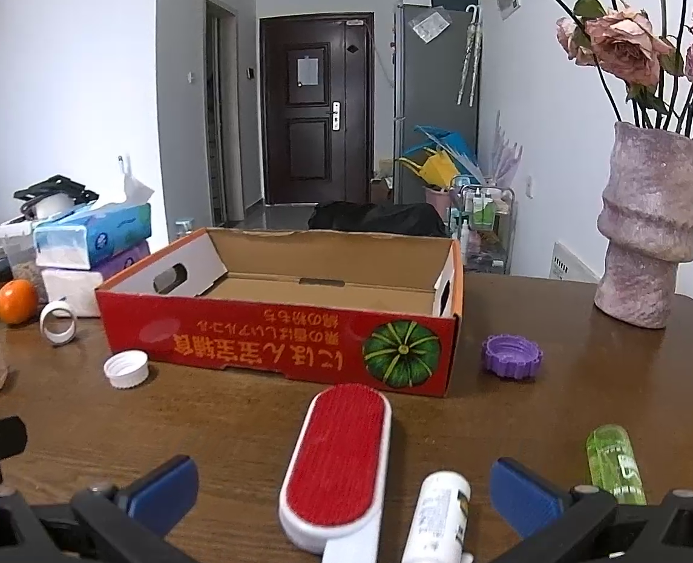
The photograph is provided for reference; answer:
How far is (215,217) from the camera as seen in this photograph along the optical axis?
3723 millimetres

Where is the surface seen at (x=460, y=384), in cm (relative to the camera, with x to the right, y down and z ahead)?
(9.5, 8.4, 35.8)

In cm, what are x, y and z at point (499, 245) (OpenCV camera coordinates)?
(71.0, -18.1, 202.2)

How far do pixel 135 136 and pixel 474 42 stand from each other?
224.2 cm

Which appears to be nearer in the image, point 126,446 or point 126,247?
point 126,446

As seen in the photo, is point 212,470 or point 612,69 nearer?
point 212,470

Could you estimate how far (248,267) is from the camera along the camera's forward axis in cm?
59.1

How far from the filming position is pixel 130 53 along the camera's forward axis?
2.340 meters

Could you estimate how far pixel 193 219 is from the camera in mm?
3220

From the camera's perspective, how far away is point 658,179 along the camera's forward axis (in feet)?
1.329

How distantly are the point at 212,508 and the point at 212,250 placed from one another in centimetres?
40.3

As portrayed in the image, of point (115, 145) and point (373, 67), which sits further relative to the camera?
point (373, 67)

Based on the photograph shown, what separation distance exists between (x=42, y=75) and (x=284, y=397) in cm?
329.7

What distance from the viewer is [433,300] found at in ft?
1.711

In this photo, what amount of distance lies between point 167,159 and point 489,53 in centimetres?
211.8

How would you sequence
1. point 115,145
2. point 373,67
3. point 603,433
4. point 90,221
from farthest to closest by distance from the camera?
point 373,67
point 115,145
point 90,221
point 603,433

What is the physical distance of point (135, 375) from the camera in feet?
1.158

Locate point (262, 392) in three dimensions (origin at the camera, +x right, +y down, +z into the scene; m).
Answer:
(-0.068, 0.088, 0.349)

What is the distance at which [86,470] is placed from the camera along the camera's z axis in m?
0.255

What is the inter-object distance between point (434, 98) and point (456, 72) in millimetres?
241

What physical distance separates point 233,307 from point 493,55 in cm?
259.5

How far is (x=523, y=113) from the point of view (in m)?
1.833

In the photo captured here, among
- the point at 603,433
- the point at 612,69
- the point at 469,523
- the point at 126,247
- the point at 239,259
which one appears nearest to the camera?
the point at 469,523
